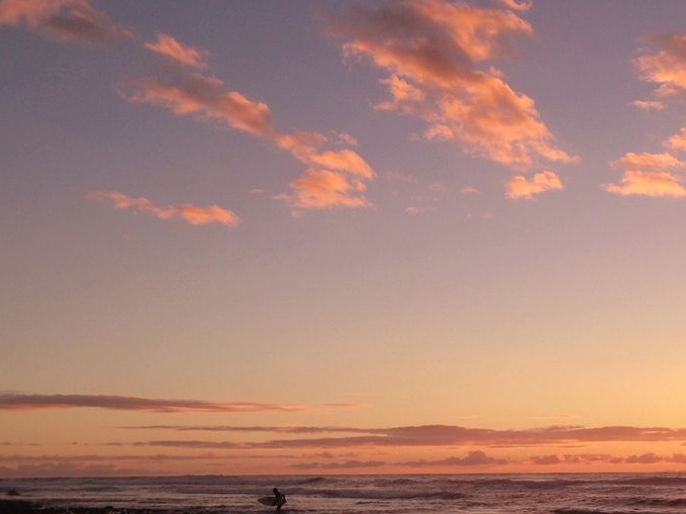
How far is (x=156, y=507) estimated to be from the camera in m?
71.1

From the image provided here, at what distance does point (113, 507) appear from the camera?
71851 mm

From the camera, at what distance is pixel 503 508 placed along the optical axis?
69.1 m

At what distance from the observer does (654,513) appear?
6271 centimetres

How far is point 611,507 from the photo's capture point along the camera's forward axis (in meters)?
70.2
